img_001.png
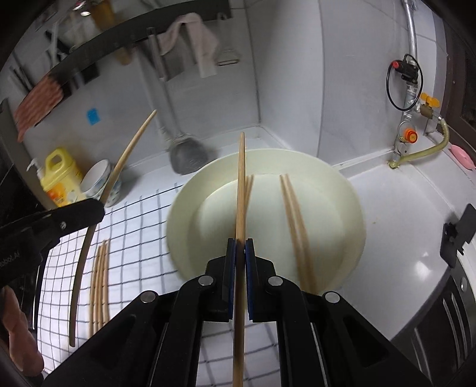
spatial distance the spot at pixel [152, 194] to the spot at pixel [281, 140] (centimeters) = 33.9
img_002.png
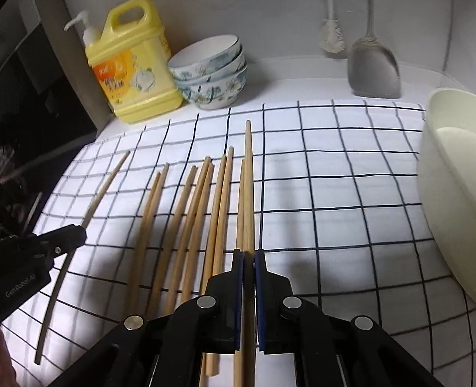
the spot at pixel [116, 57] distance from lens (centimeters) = 28.1
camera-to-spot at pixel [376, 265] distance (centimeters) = 15.4
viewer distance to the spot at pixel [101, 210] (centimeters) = 26.0
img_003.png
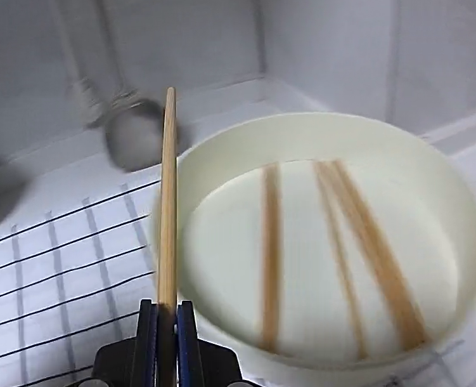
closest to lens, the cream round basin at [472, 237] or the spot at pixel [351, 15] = cream round basin at [472, 237]
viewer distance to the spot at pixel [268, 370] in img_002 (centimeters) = 12.3
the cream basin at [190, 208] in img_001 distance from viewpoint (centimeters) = 31.8
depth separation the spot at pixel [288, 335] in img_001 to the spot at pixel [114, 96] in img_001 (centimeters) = 27.1
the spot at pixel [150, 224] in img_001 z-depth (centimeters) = 35.7
